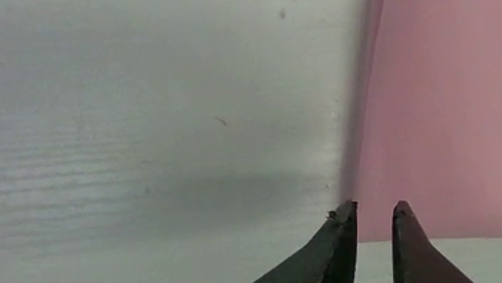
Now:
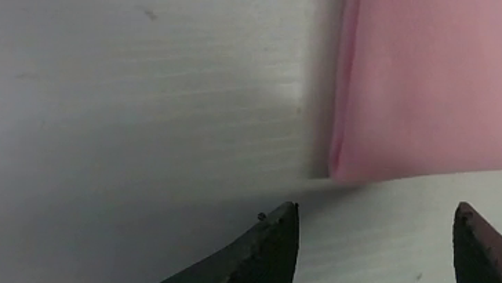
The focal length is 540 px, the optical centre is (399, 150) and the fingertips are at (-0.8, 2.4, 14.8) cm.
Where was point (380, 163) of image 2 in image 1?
[386, 223]
